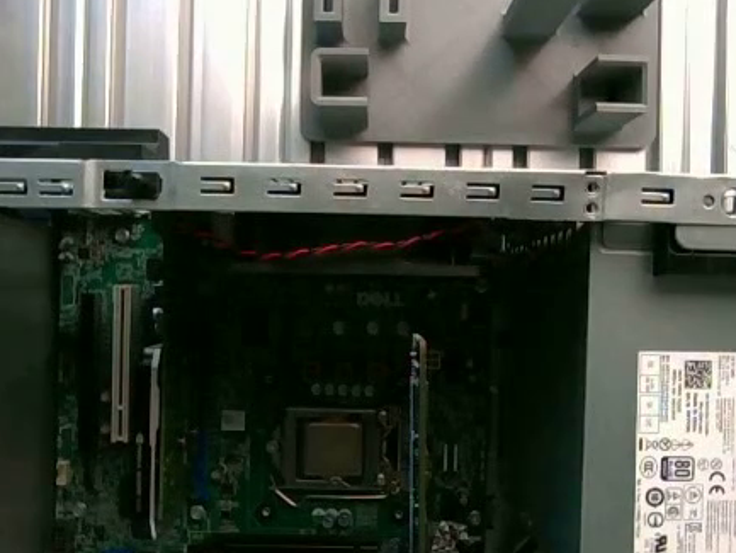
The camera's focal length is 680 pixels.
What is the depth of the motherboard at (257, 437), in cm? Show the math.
Actual size ≈ 24.2 cm
Opposite edges: (56, 432), (486, 444)
Size in the image = √((486 - 56)² + (444 - 432)²) = 430 px
Depth = focal length · actual size / size in the image = 680 · 24.2 / 430 = 38.3 cm
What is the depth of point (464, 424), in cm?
38.2
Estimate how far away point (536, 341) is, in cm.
31.9
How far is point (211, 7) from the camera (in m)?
0.391
